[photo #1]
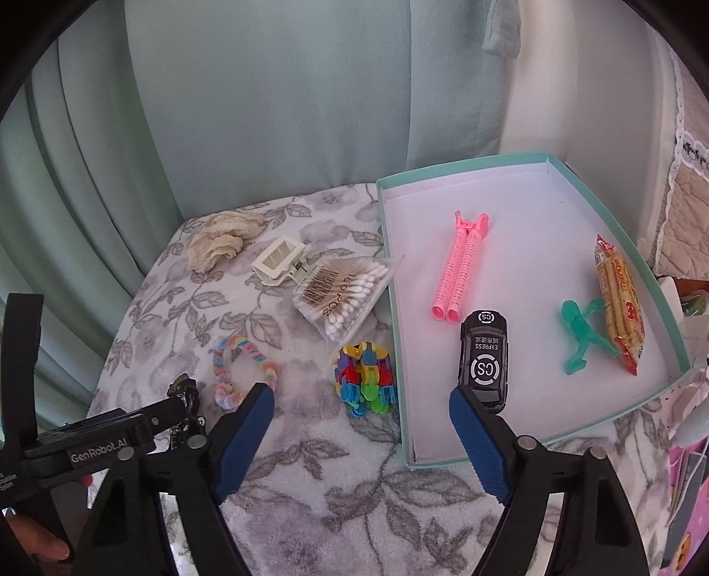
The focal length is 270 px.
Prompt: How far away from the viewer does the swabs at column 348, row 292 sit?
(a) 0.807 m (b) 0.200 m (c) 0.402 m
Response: b

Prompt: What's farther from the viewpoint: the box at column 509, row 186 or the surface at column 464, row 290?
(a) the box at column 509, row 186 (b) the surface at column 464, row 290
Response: a

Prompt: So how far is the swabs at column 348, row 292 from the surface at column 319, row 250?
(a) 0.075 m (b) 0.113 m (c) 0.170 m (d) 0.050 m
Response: b

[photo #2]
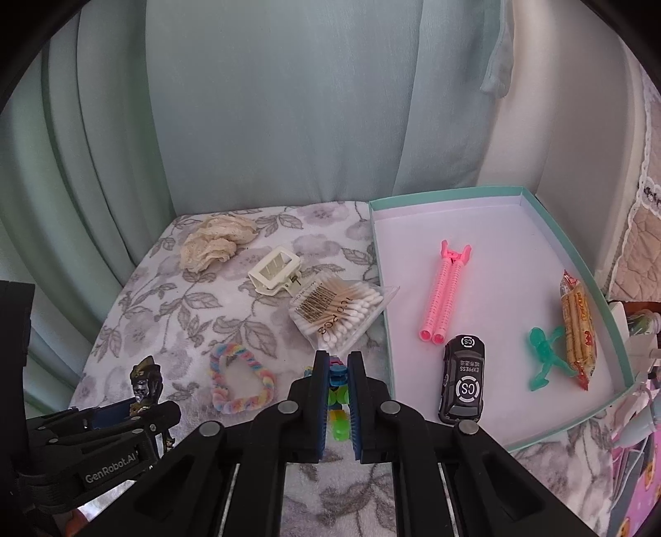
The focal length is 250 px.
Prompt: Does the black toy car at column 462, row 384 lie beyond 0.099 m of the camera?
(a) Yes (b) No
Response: a

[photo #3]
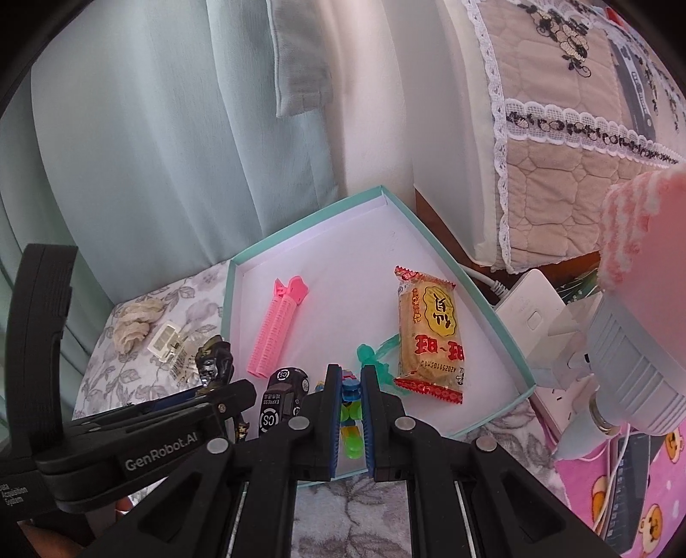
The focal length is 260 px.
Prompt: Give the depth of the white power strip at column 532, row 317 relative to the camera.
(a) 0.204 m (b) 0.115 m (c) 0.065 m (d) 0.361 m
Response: a

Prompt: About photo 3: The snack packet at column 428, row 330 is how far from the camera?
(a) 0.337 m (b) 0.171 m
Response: b

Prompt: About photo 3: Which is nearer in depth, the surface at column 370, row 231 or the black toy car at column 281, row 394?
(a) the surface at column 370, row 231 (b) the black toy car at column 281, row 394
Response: b

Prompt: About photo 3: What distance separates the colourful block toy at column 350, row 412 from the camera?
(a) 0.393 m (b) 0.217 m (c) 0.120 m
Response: c

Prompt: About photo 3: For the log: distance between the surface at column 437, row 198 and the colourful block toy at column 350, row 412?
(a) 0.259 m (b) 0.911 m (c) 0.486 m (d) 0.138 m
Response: a

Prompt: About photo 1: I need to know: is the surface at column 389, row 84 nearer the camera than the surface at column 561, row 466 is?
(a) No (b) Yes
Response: a

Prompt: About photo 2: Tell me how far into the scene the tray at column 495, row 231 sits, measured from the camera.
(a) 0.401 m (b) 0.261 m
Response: b

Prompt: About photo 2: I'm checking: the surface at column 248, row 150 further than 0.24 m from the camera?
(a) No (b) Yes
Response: b

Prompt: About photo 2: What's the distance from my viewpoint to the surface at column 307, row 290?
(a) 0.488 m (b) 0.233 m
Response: b

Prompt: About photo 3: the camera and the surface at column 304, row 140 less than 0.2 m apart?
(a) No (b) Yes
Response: a

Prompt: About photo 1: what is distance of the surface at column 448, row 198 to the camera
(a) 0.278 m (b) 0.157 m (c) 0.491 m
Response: a

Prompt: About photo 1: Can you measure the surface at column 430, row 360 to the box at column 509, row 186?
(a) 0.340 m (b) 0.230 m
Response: b

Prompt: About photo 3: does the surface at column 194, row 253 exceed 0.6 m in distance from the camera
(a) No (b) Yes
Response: a

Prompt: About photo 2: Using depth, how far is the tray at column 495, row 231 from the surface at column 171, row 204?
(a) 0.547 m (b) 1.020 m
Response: a

